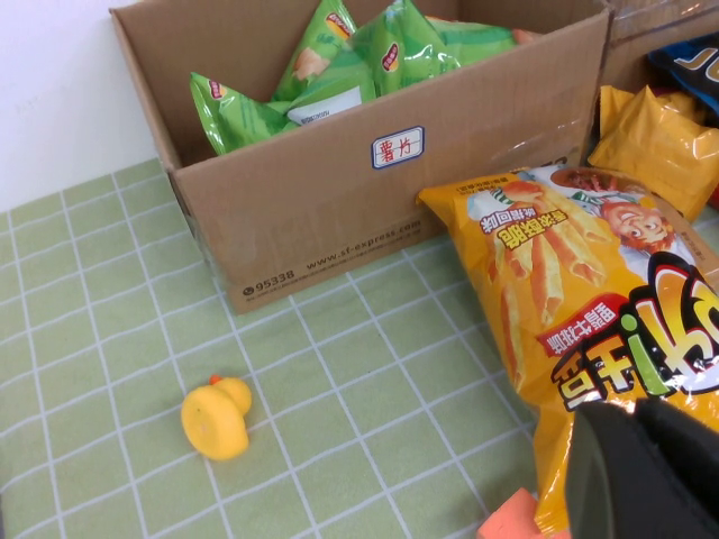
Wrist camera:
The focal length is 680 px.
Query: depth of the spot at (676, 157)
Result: About 52.1 centimetres.
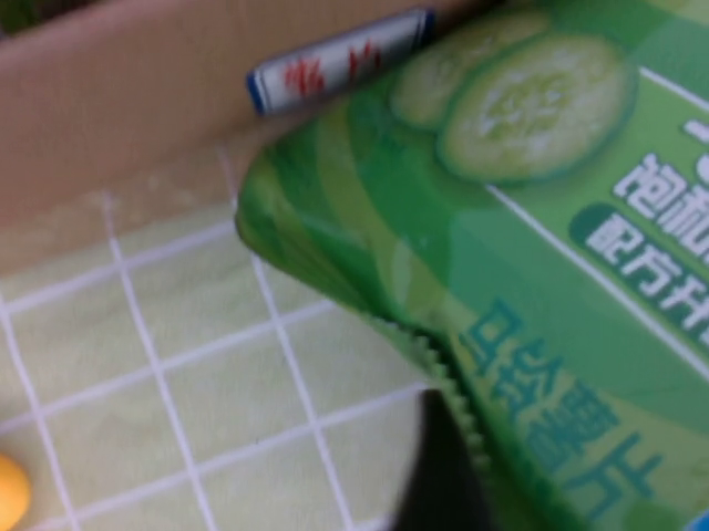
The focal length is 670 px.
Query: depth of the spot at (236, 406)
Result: About 25.2 centimetres.
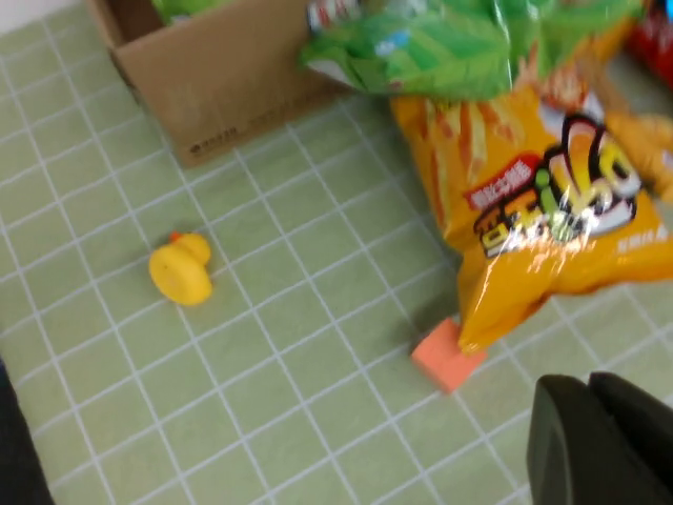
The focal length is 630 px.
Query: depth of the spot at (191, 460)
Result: About 44.0 centimetres.
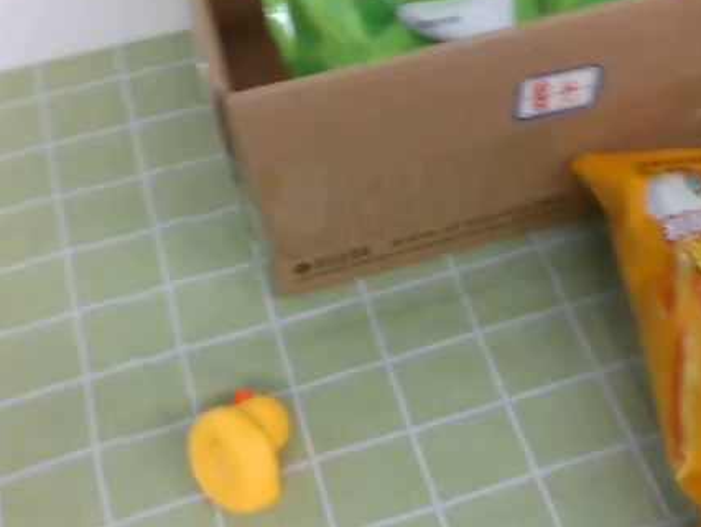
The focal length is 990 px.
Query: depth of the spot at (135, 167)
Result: About 58.4 centimetres.
